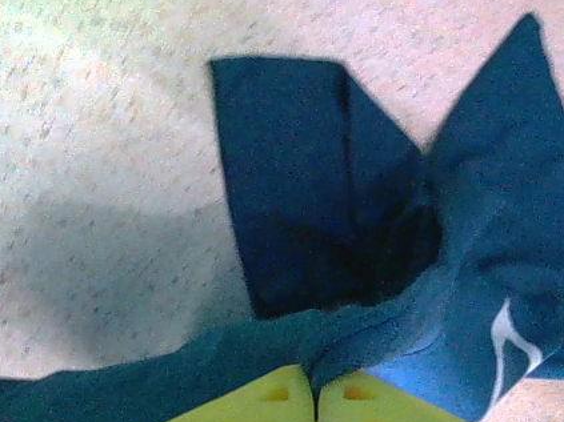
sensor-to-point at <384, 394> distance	7.8 cm
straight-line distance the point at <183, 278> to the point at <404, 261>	15.1 cm
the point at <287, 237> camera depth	33.2 cm
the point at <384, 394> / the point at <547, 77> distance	48.2 cm
